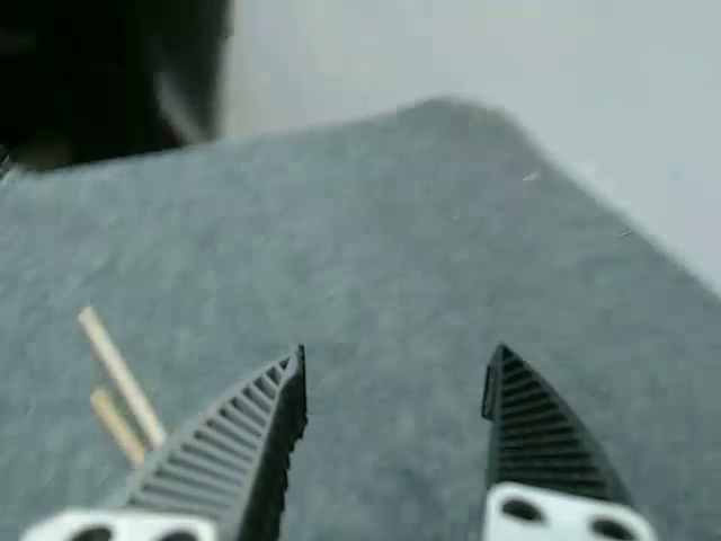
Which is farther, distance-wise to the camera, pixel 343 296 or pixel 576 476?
pixel 343 296

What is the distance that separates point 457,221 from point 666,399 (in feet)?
0.584

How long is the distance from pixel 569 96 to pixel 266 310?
33.5 cm

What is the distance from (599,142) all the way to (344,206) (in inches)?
9.76

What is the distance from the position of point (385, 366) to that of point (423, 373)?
22 millimetres

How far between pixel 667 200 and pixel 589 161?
0.070 meters

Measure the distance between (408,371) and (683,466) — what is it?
7.00 inches

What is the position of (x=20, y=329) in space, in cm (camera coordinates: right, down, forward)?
(-17.9, 3.5, 27.9)

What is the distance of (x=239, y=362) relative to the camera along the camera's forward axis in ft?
0.947

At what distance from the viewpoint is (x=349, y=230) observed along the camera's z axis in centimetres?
33.7

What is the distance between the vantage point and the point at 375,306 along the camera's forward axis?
307 millimetres

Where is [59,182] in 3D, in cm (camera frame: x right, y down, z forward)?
(-19.2, -5.4, 34.0)

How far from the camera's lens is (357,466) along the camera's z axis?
0.812 ft

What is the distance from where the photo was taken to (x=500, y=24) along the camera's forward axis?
0.484m

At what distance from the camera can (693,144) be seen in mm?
393

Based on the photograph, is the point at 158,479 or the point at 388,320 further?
the point at 388,320

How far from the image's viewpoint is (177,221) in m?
0.333

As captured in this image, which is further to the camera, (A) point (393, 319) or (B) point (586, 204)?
(B) point (586, 204)

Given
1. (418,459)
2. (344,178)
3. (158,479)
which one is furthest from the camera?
(344,178)

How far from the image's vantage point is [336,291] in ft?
1.017

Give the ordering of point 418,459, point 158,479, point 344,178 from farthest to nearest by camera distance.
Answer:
point 344,178
point 418,459
point 158,479

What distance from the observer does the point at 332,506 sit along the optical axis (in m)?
0.236

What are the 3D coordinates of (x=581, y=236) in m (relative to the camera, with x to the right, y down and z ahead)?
(0.182, -0.022, 0.401)
